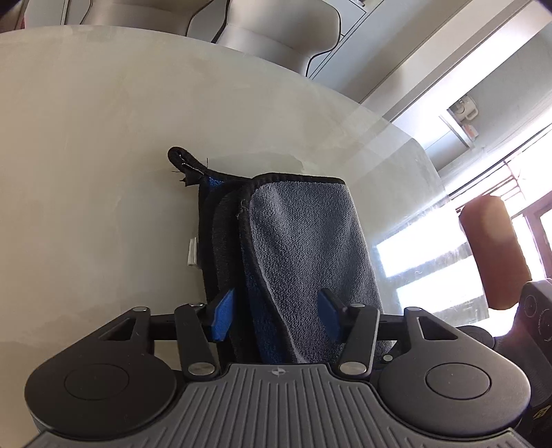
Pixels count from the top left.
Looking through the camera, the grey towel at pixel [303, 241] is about 0.20 m away.
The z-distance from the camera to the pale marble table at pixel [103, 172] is 0.15 m.
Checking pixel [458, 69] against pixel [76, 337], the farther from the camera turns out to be pixel [458, 69].
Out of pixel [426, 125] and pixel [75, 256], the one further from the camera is pixel [426, 125].
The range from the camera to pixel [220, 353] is 0.14 m.
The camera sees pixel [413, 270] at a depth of 0.29 m.
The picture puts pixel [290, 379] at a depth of 0.06 m.
